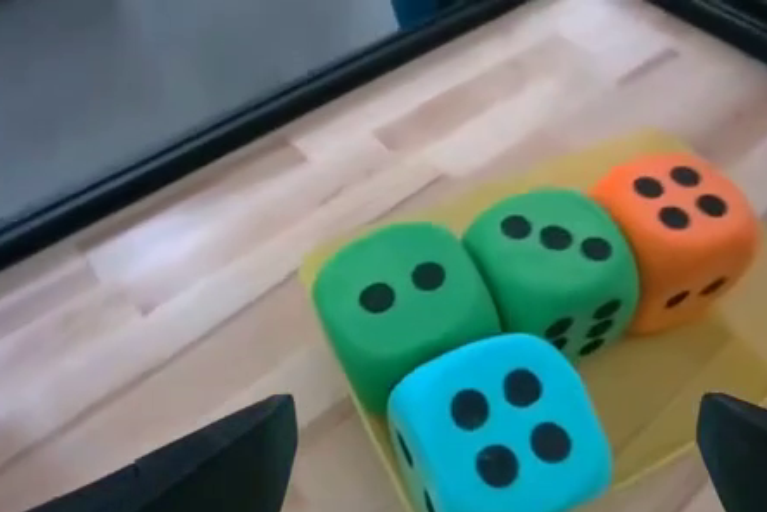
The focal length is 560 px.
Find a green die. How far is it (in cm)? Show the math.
Pixel: (546, 248)
Edge pixels: (523, 194), (596, 350)
Apparent size = sqrt((596 - 523)**2 + (350 - 194)**2) = 172 px
True size ~ 9.7 cm
Distance from the camera = focal length * true size / apparent size = 560 * 9.7 / 172 = 31.6 cm
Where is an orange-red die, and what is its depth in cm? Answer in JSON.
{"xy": [681, 213], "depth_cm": 30.3}
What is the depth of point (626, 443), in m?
0.319
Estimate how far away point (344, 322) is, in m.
0.265
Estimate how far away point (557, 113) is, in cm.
47.1
